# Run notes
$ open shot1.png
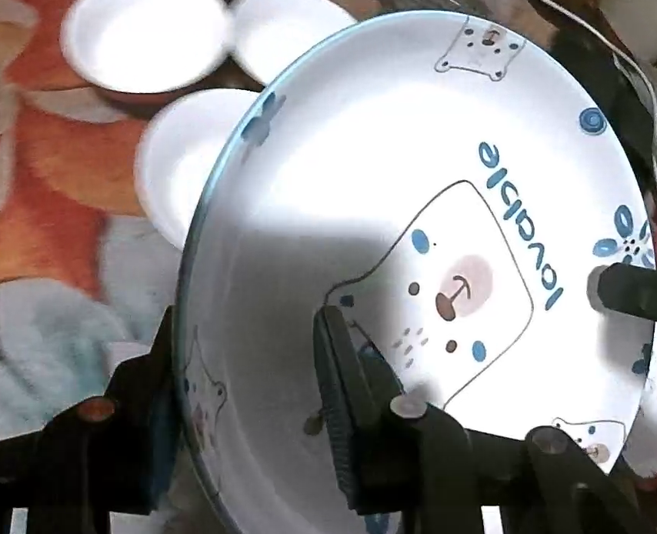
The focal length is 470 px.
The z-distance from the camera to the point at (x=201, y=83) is 12 inches.
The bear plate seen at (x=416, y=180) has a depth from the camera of 6 inches.
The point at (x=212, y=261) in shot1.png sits 4 inches from the camera.
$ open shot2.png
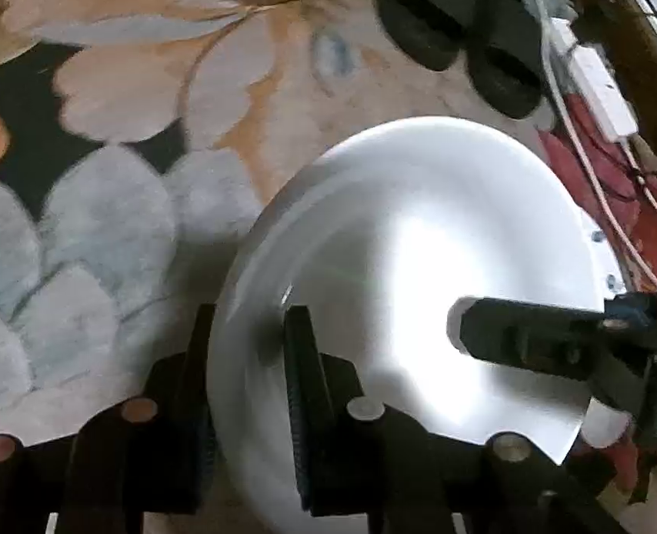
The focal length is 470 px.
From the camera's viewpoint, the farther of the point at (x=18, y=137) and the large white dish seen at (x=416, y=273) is the point at (x=18, y=137).
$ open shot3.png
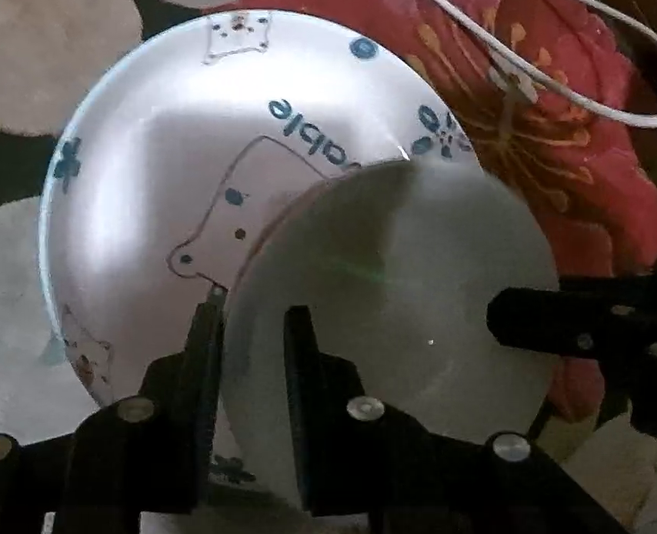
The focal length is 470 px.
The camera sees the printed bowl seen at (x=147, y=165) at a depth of 7 inches.
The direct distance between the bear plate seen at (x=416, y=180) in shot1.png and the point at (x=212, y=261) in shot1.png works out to 3 inches.
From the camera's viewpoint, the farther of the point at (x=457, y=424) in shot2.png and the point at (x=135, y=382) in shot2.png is the point at (x=135, y=382) in shot2.png.
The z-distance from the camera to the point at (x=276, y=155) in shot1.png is 5 inches.
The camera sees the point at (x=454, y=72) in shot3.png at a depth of 11 inches.
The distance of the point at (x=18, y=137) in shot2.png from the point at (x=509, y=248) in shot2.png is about 11 inches.
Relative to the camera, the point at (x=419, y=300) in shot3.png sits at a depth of 6 inches.
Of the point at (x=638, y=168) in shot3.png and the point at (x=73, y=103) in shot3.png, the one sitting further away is the point at (x=638, y=168) in shot3.png.
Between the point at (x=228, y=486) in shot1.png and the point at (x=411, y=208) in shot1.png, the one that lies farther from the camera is the point at (x=411, y=208) in shot1.png.
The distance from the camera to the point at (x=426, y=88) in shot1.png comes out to 6 inches.
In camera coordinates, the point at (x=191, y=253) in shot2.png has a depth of 11 inches.
